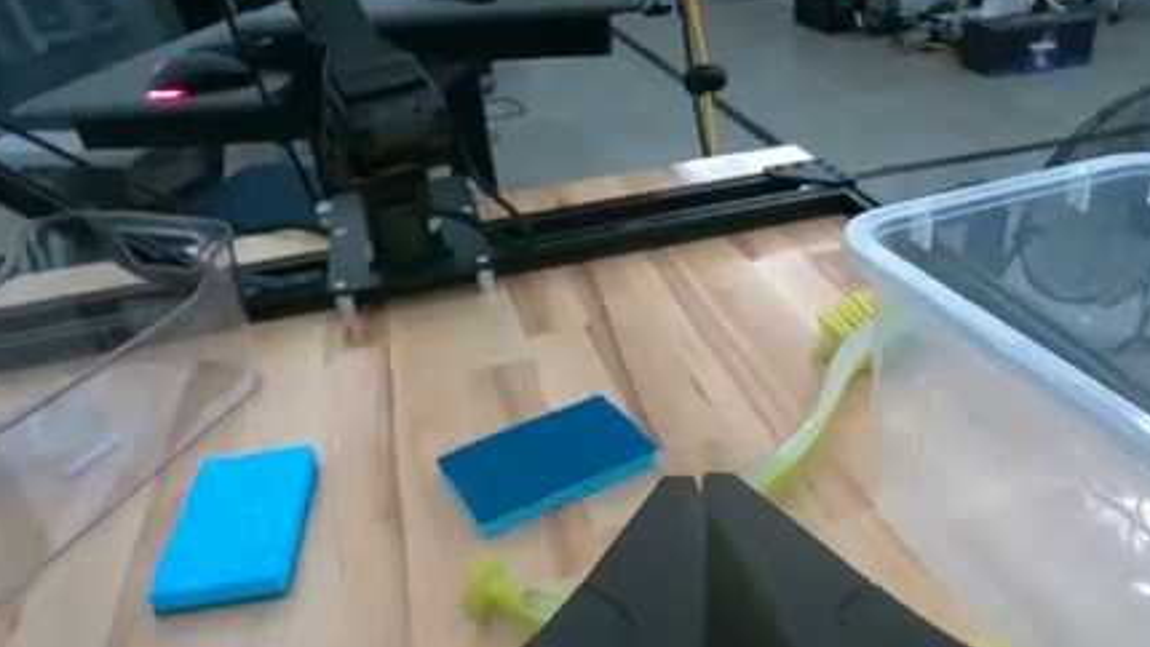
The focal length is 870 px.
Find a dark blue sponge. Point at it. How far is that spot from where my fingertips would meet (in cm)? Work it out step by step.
Where the fingertips would meet: pixel (702, 510), depth ≈ 10.9 cm
Dark blue sponge: pixel (552, 461), depth ≈ 46.9 cm
Forward = object depth - fingertip depth = 46.9 - 10.9 = 36.0 cm
Right of the fingertips ≈ -4.6 cm
Down from the fingertips ≈ 3.4 cm
Distance = √(forward² + right² + down²) = √(36.0² + (-4.6)² + 3.4²) = 36.5 cm
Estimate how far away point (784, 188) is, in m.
0.773
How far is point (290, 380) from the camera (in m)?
0.580
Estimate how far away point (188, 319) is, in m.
0.516
